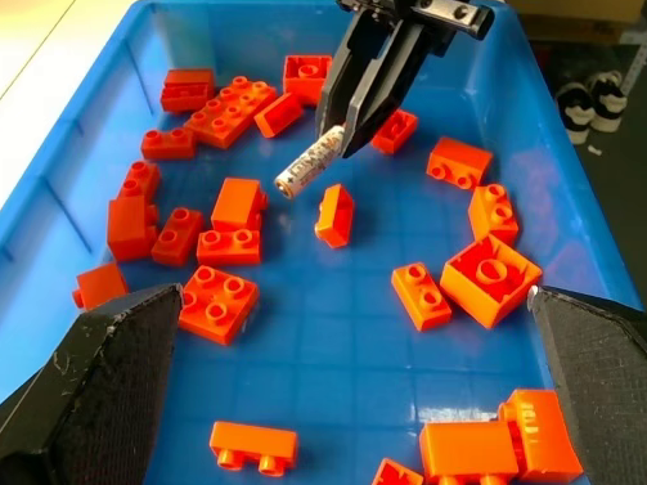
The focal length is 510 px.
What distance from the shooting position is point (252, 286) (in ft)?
0.746

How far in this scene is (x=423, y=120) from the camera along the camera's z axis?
0.324 meters

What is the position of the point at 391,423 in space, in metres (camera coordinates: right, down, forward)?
(0.027, 0.071, 0.196)

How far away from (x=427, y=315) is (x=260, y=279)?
0.079 m

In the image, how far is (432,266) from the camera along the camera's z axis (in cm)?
24.7

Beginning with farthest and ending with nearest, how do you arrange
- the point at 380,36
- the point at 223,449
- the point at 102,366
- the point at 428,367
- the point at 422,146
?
the point at 422,146
the point at 380,36
the point at 428,367
the point at 223,449
the point at 102,366

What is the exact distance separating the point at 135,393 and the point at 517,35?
29.3 centimetres

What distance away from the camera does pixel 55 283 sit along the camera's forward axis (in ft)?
0.685

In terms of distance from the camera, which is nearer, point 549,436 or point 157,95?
point 549,436

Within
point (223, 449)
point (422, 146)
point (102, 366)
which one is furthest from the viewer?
point (422, 146)

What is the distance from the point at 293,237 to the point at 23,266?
0.399ft

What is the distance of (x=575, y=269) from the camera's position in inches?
7.70

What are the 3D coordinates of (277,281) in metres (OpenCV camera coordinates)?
(-0.022, 0.019, 0.241)

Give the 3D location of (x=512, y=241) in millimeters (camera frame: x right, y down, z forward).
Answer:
(92, 0, 248)

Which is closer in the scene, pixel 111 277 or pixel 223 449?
pixel 223 449

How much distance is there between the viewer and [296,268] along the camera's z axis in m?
0.246

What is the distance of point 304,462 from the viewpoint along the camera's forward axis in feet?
0.608

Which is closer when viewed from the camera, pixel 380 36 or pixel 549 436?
pixel 549 436

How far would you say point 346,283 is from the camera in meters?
0.241

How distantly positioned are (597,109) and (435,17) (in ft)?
4.684

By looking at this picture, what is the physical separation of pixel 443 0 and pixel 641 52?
1.518 metres

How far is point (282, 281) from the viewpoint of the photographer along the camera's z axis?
0.241 m

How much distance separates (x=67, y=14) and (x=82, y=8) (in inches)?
0.64
